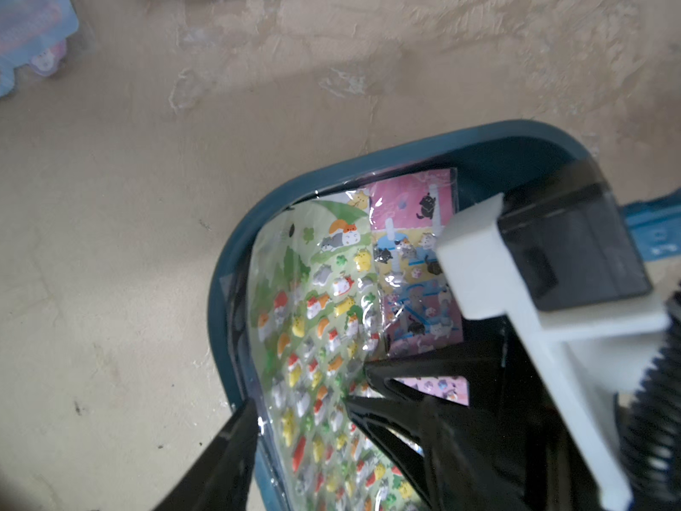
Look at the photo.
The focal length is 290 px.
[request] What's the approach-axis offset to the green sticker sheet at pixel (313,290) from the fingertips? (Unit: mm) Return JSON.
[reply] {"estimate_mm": 49}
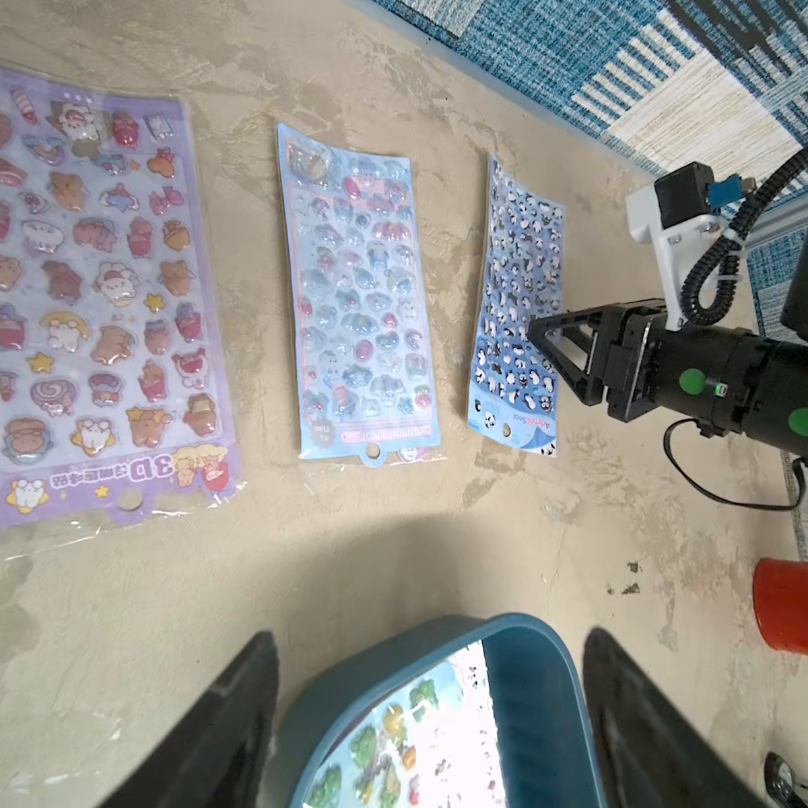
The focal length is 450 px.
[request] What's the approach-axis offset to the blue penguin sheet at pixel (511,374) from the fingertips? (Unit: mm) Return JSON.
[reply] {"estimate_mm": 247}
